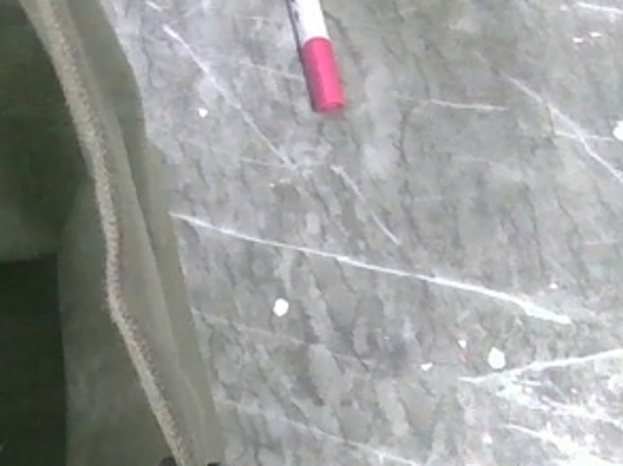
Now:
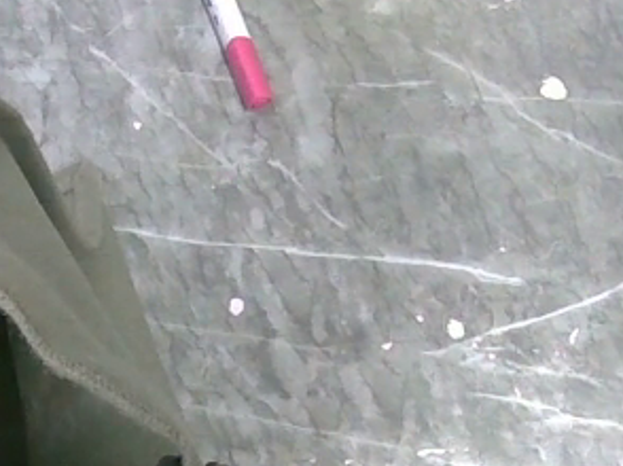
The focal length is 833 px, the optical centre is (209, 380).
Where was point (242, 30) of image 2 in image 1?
[322, 30]
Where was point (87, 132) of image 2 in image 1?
[152, 112]
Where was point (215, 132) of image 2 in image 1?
[280, 130]
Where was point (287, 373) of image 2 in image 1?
[323, 381]
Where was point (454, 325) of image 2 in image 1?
[495, 354]
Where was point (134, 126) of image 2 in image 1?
[199, 112]
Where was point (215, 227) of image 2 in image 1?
[269, 226]
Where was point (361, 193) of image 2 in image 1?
[420, 211]
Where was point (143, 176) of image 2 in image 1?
[202, 165]
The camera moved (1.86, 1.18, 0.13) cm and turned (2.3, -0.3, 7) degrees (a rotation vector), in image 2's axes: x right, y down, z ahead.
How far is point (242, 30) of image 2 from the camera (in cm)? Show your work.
Match in image 1: (322, 30)
Lens distortion: small
With the camera's turn undone = (322, 30) rotated by (-2.3, 0.3, -7) degrees = (284, 57)
Disparity in x = 284 − 242 = 42 px
Pixels from centre = 284 − 209 = 75 px
Depth = (focal length × move right − pixels from centre × move ahead) ÷ disparity = (833 × 1.86 − 75 × 0.13) ÷ 42 = (1549.38 − 9.75) ÷ 42 = 1539.63 ÷ 42 = 36.7 cm
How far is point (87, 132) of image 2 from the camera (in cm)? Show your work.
Match in image 1: (152, 112)
Lens distortion: small
With the camera's turn undone = (152, 112) rotated by (-2.3, 0.3, -7) degrees = (127, 157)
Disparity in x = 127 − 87 = 40 px
Pixels from centre = 127 − 209 = -82 px
Depth = (focal length × move right − pixels from centre × move ahead) ÷ disparity = (833 × 1.86 − (-82) × 0.13) ÷ 40 = (1549.38 − (-10.66)) ÷ 40 = 1560.04 ÷ 40 = 39.0 cm
